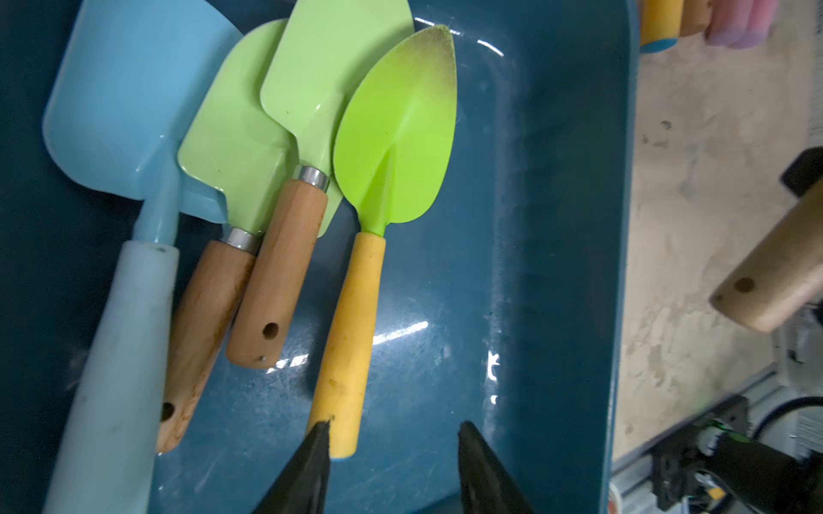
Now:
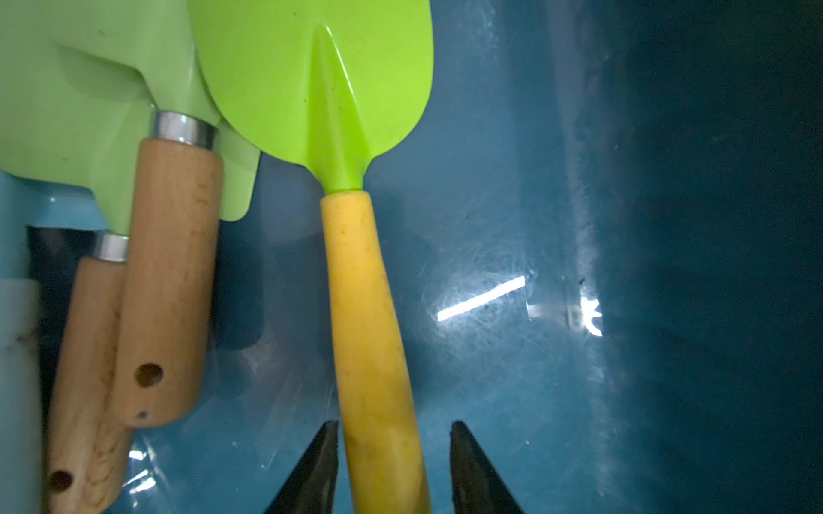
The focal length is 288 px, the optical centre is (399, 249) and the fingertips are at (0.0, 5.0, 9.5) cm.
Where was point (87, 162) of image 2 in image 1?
[229, 176]
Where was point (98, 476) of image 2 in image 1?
[187, 413]
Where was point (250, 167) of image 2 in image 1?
[333, 207]
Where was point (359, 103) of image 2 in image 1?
[395, 190]
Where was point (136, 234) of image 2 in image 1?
[285, 236]
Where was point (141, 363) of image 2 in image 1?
[269, 321]
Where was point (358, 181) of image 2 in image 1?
[382, 232]
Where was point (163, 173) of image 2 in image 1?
[304, 202]
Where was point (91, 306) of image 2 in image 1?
[222, 277]
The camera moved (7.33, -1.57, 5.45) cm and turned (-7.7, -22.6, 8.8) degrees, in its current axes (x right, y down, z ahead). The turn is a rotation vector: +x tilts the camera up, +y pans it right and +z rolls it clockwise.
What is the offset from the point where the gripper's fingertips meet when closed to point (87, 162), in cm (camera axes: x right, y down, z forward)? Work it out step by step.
Same point in image 1: (229, 176)
Lens distortion: small
Without the rotation = (229, 176) rotated by (7.7, 22.6, -8.8) degrees = (345, 163)
Disparity in x = 345 - 87 = 258 px
Pixels from centre = 345 - 399 = -54 px
Depth = (focal length · move right - pixels from centre · move ahead) / disparity = (288 · 7.33 - (-54) · 5.45) / 258 = (2111.04 - (-294.3)) / 258 = 2405.34 / 258 = 9.3 cm
Right of the camera = (x - centre x) · depth / focal length = (87 - 399) · 9.3 / 288 = -10.1 cm
Down from the camera = (y - centre y) · depth / focal length = (162 - 249) · 9.3 / 288 = -2.8 cm
From the fingertips = (right, down, depth) - fingertips = (-10.1, -2.8, 9.3) - (0.0, 5.0, 9.5) = (-10.1, -7.8, -0.2) cm
Between the fingers? no
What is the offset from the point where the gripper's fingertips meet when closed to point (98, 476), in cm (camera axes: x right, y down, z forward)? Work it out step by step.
Same point in image 1: (187, 413)
Lens distortion: small
Without the rotation = (187, 413) rotated by (7.7, 22.6, -8.8) degrees = (353, 361)
Disparity in x = 353 - 98 = 255 px
Pixels from centre = 353 - 399 = -46 px
Depth = (focal length · move right - pixels from centre · move ahead) / disparity = (288 · 7.33 - (-46) · 5.45) / 255 = (2111.04 - (-250.7)) / 255 = 2361.74 / 255 = 9.3 cm
Right of the camera ≈ -9.8 cm
Down from the camera ≈ 6.9 cm
From the fingertips = (right, down, depth) - fingertips = (-9.8, 6.9, 9.3) - (0.0, 5.0, 9.5) = (-9.8, 1.9, -0.2) cm
Between the fingers? no
